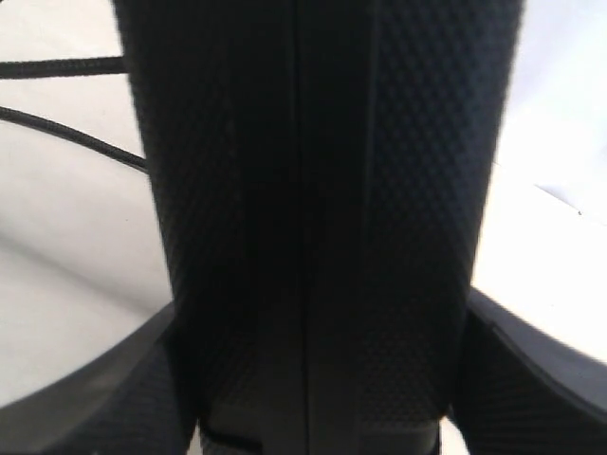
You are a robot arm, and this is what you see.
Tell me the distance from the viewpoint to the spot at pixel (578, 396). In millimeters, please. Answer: Estimated at 63 mm.
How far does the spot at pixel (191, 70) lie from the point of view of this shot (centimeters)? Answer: 6.7 cm from the camera.
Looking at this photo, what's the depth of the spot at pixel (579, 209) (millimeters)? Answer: Somewhere near 636 mm.
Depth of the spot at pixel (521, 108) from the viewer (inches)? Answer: 22.3 in.
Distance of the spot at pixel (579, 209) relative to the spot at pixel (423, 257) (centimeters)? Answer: That's roughly 66.0 cm.
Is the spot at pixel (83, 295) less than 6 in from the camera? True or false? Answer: false
